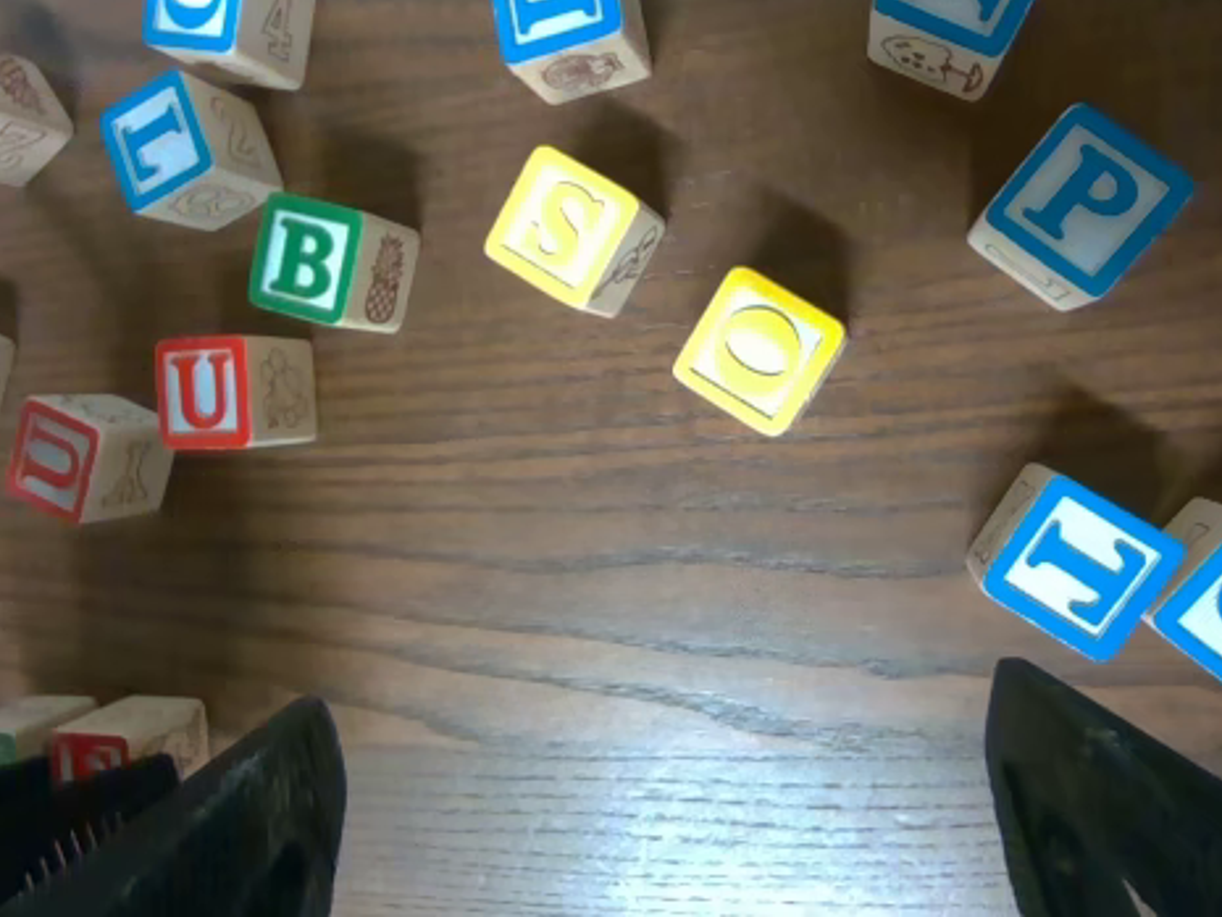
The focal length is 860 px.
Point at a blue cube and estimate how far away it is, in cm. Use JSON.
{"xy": [1094, 195], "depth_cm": 17.3}
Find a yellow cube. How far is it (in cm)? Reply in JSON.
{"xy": [766, 342], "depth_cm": 19.1}
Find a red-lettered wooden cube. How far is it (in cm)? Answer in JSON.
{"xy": [88, 461], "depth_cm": 24.2}
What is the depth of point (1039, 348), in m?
0.205
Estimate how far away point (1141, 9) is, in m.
0.195
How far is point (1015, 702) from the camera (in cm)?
8.8
